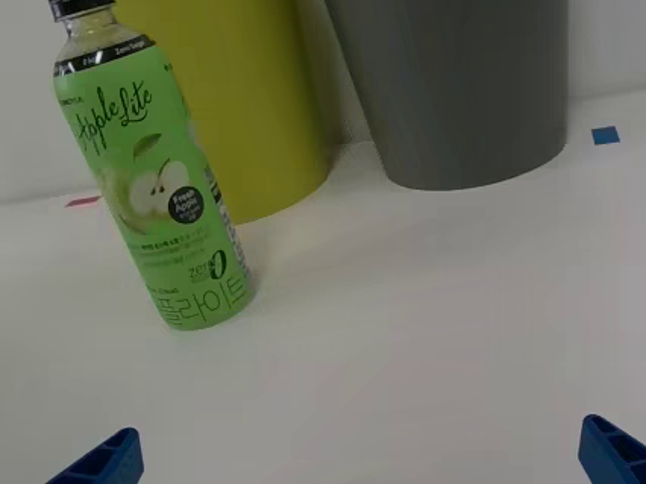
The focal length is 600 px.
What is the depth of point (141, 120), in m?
0.306
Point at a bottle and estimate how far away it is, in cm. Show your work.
Pixel: (122, 102)
Edges: (89, 165), (190, 124)
Apparent size = √((190 - 89)² + (165 - 124)²) = 109 px
Actual size ≈ 5.8 cm
Distance from the camera = focal length · actual size / apparent size = 600 · 5.8 / 109 = 31.9 cm
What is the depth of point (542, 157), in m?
0.462
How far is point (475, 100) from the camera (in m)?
0.423
